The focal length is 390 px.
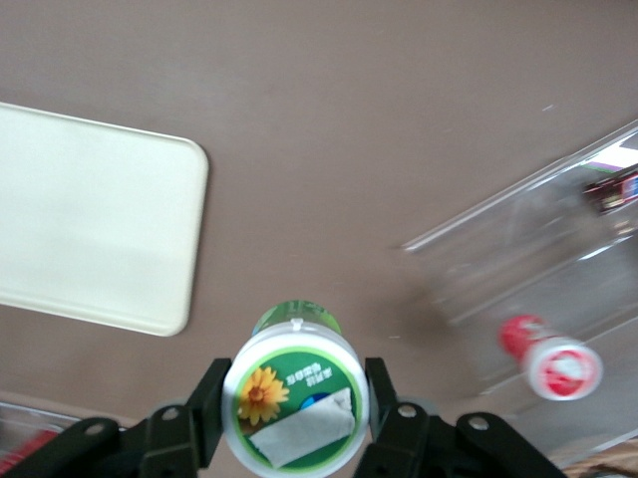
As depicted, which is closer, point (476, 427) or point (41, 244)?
point (476, 427)

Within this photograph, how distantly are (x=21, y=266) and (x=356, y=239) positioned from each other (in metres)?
0.461

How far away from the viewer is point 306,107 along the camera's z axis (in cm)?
48.1

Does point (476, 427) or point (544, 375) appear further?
point (544, 375)

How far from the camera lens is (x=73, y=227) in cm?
51.3

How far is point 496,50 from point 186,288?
0.497 m

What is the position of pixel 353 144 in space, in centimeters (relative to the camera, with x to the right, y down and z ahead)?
(3.7, -12.0, 48.6)

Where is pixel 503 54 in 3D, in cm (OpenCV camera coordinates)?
(22.0, -22.6, 46.4)

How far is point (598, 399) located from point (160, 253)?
628 millimetres

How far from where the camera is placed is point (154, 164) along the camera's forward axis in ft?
1.631

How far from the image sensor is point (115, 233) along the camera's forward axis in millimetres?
512

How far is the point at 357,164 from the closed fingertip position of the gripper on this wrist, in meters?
0.370

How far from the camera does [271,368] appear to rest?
13.5cm

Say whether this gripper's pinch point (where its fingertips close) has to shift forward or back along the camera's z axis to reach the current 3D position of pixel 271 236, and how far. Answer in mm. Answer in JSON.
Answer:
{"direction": "forward", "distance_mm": 352}

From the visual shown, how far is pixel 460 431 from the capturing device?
100mm

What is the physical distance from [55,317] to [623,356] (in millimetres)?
782

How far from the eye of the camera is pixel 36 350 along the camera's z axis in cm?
54.2

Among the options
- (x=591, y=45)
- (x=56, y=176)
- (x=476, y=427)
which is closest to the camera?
(x=476, y=427)

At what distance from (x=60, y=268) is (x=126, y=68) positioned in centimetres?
28.3

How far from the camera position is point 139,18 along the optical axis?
0.474 m

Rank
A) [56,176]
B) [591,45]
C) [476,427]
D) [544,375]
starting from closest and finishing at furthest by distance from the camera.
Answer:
[476,427]
[544,375]
[591,45]
[56,176]

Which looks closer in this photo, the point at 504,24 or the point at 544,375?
the point at 544,375

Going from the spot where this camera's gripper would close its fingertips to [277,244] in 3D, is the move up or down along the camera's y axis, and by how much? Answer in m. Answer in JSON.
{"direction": "up", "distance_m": 0.047}

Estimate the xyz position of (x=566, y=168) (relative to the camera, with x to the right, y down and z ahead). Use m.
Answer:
(0.306, -0.089, 0.480)

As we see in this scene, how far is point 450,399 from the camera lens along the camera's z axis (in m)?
0.530

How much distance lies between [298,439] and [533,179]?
18.45 inches

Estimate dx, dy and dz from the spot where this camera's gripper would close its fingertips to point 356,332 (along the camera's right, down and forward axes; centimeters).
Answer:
(5.4, 7.2, 36.6)
